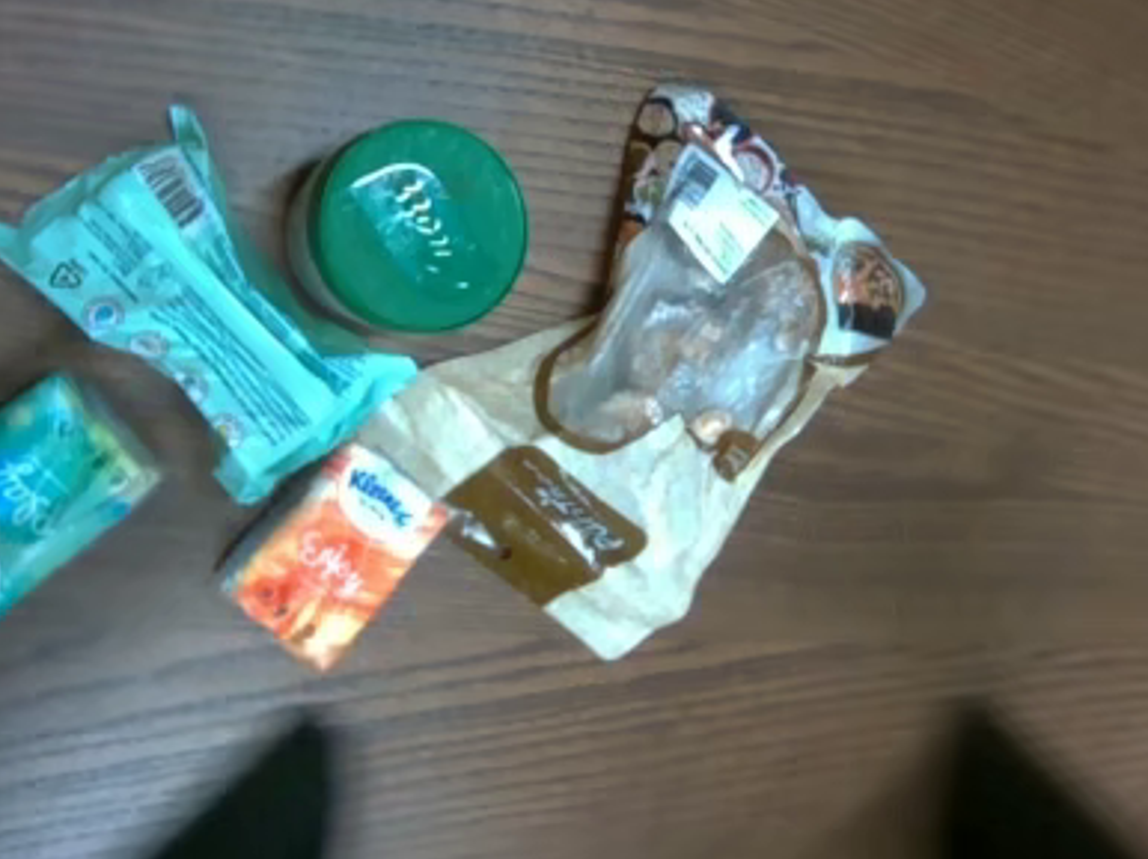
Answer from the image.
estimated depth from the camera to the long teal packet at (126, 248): 31.5 cm
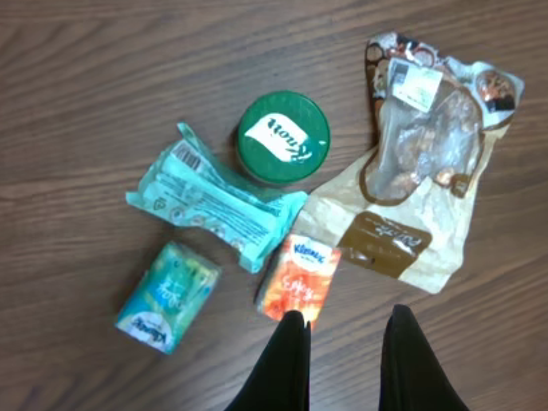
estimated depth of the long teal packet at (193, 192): 34.5 cm
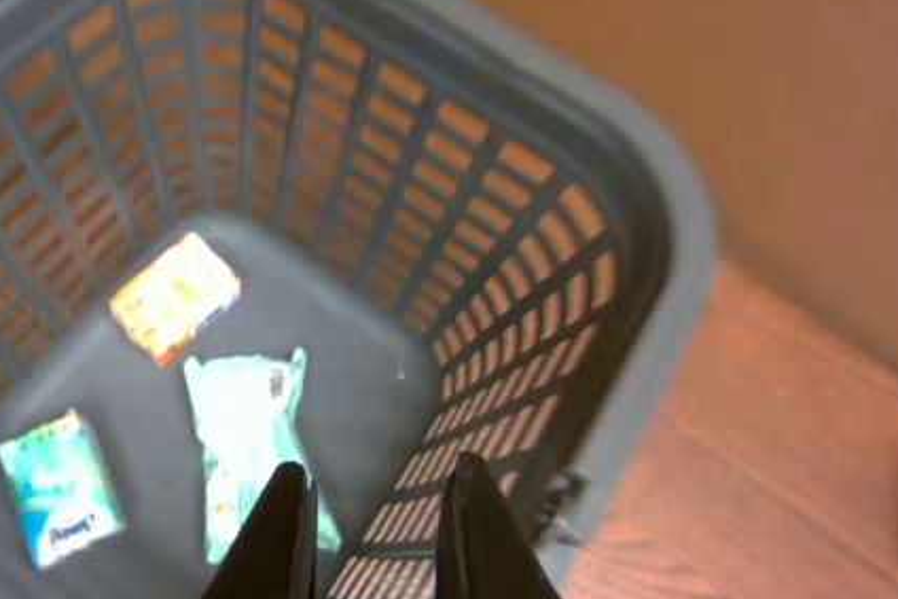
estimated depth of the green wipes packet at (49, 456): 39.8 cm
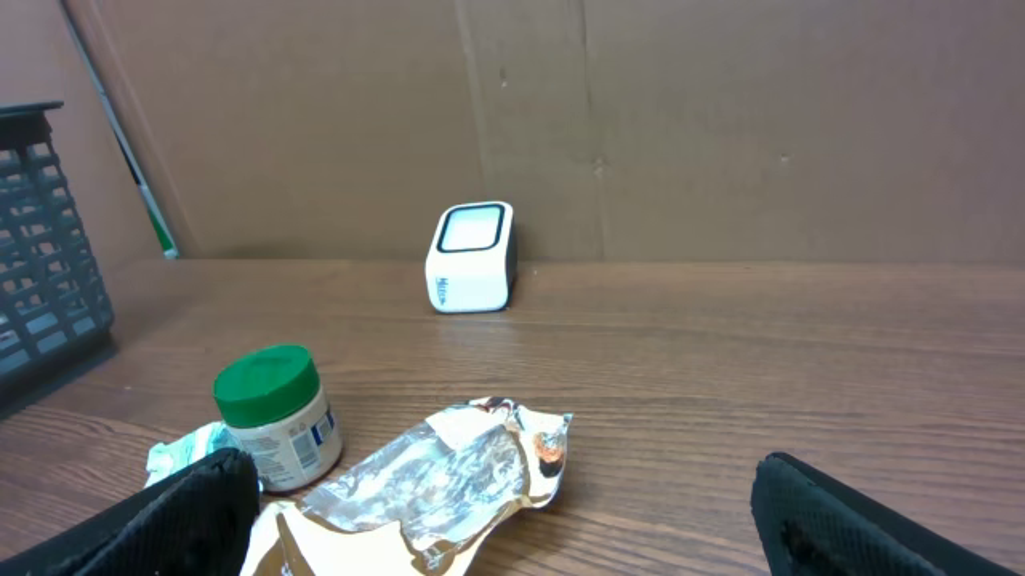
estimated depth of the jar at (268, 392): 32.8 cm
